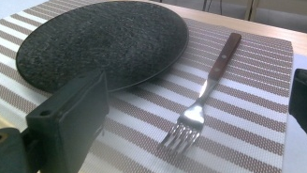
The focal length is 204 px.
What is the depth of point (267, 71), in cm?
24.0
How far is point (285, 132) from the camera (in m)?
0.179
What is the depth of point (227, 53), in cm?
25.2
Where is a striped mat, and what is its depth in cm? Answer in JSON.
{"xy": [257, 106], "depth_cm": 20.0}
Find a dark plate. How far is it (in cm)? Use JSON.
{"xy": [104, 43], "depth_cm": 27.2}
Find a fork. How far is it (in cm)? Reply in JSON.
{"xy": [207, 87], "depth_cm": 22.0}
